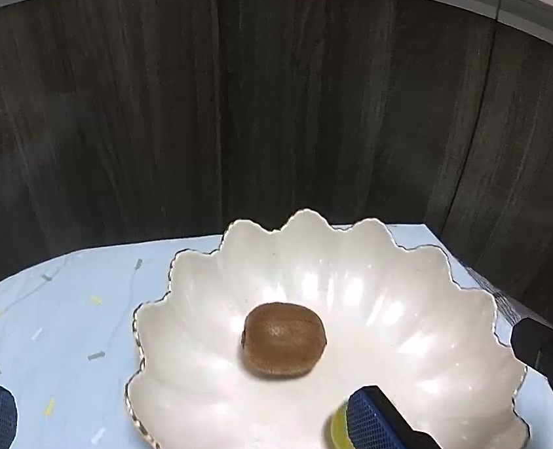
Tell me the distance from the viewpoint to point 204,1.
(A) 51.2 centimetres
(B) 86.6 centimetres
A
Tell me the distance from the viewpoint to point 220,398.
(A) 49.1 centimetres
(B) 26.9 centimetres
B
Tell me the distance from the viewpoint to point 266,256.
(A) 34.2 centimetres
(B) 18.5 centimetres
A
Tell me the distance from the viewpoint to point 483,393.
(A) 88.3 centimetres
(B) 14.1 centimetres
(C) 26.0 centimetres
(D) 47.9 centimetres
C
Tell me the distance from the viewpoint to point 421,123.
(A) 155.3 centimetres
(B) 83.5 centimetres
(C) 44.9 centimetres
C
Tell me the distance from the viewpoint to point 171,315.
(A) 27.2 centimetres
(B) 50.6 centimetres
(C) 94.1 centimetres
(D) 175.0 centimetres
A
